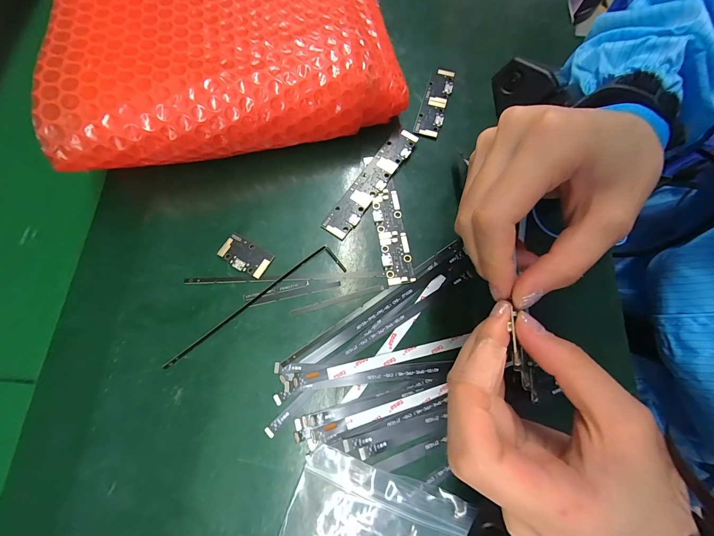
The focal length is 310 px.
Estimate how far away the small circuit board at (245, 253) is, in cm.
22.7
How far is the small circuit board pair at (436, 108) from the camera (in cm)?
27.5
